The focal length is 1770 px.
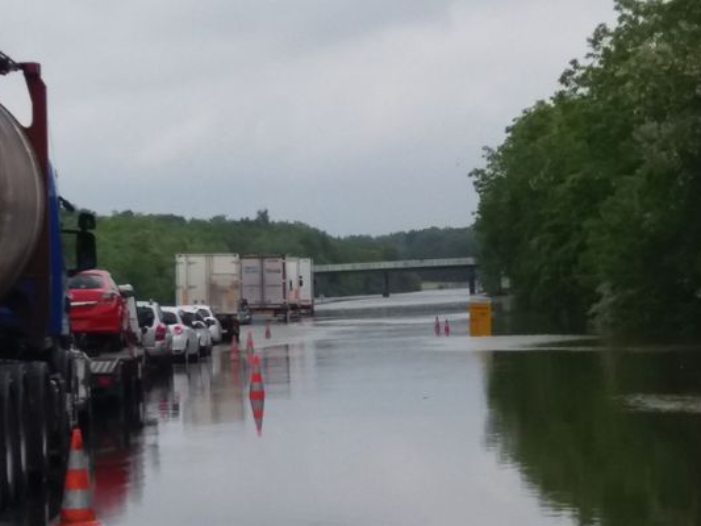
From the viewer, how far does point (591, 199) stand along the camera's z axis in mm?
74162

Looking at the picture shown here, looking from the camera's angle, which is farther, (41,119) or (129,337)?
(129,337)

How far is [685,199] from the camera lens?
46.5 metres

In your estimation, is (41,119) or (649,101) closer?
(41,119)

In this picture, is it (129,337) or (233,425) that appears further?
(129,337)

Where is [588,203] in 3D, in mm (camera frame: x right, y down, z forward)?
(10000, -2514, 74412)

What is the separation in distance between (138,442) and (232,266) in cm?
4855

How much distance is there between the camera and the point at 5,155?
1602cm

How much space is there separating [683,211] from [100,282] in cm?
2284

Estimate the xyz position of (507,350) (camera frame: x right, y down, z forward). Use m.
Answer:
(3.99, 2.23, 45.18)

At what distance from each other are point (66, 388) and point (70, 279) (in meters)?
8.48

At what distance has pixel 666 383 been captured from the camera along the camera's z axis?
29.7 m

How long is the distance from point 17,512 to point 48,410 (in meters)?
2.37

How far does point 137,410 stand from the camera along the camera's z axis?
89.6ft

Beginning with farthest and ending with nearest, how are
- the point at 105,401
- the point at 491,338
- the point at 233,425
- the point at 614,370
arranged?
the point at 491,338
the point at 614,370
the point at 105,401
the point at 233,425

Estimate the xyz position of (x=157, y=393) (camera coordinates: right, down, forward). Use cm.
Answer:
(-354, 240, 3245)

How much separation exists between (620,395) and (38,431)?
1261cm

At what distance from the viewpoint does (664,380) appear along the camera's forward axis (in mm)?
30486

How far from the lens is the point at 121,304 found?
1087 inches

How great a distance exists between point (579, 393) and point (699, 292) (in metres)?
17.1

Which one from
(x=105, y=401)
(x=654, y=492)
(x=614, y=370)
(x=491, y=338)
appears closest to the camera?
(x=654, y=492)

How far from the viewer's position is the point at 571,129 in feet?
255

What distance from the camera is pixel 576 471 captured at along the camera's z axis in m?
17.0
